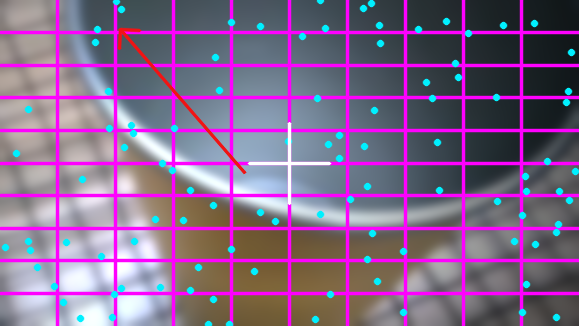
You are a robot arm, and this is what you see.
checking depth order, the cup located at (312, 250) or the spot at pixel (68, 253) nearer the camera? cup located at (312, 250)
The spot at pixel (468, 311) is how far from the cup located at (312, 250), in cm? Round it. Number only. 12
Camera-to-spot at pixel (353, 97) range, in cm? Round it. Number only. 18
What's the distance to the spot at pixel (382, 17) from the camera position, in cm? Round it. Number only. 16
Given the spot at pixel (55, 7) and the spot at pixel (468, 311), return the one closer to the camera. spot at pixel (468, 311)
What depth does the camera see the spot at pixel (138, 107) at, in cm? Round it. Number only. 15
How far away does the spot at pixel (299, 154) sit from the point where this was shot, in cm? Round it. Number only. 21
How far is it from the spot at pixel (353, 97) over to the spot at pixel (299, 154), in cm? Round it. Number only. 3
